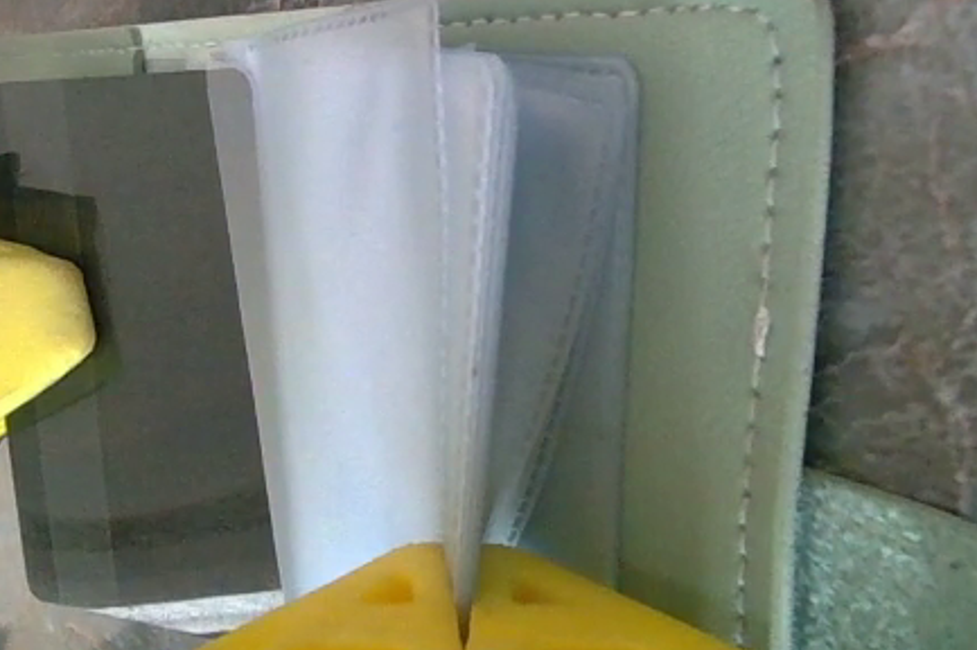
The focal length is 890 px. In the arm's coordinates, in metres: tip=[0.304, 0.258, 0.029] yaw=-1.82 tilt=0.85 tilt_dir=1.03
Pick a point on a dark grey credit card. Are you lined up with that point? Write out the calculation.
Dark grey credit card: at (125, 314)
Spot straight below the gripper: (548, 553)
Gap right in the picture ≈ -0.068 m
Gap up in the picture ≈ 0.018 m
Picture right, in the arm's axes = (cos(yaw), sin(yaw)) = (cos(-1.82), sin(-1.82)) = (-0.247, -0.969)
Picture up, in the arm's axes = (-sin(yaw), cos(yaw)) = (0.969, -0.247)
Move = gap right · picture right + gap up · picture up = -0.068 · (-0.247, -0.969) + 0.018 · (0.969, -0.247) = (0.034, 0.061) m
Goal = tip + move = (0.304, 0.258) + (0.034, 0.061) = (0.338, 0.319) m
Distance to move = √(0.034² + 0.061²) = 0.070 m
Lined up (within 0.02 m)? 0.070 ≥ 0.02, so no
